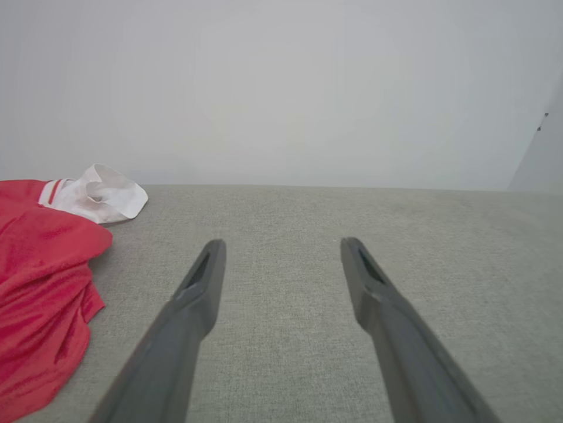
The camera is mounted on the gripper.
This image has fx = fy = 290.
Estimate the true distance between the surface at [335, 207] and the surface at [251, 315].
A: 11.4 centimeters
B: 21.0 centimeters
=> B
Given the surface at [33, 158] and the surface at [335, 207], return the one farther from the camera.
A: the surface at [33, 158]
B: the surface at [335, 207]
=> A
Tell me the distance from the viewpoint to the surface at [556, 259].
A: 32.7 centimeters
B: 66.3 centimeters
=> A
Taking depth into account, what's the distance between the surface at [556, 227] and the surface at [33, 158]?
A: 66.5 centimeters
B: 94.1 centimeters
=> B
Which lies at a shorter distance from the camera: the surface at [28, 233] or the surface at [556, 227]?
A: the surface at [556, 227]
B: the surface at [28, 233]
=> B
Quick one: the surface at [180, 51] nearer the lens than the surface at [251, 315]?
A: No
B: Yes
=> A
